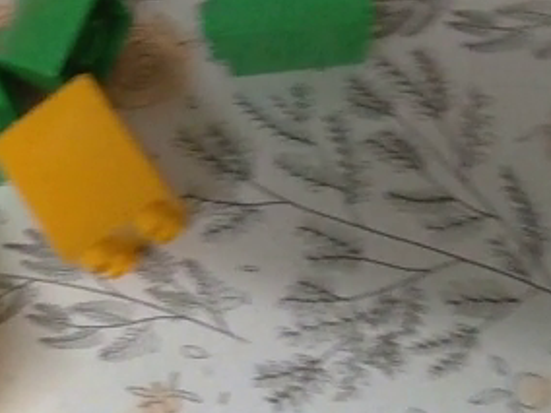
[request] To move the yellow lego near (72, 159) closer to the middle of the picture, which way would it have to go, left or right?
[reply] right
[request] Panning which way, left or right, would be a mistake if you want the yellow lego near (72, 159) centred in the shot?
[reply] right
